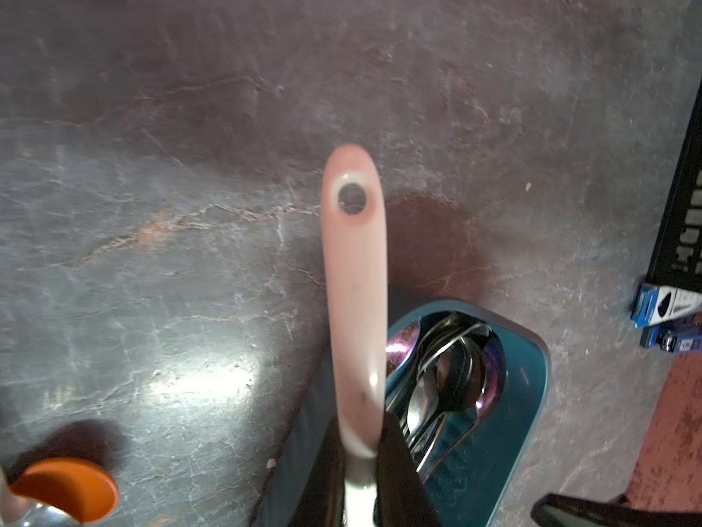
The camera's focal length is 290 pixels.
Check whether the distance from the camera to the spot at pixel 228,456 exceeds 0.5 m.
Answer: no
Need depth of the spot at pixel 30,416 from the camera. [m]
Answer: 0.151
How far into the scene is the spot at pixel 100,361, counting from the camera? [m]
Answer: 0.156
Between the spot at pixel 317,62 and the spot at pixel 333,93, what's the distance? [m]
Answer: 0.016
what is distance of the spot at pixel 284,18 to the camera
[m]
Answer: 0.153
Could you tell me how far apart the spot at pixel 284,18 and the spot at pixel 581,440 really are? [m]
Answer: 0.553
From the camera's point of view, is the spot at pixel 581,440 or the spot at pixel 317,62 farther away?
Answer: spot at pixel 581,440
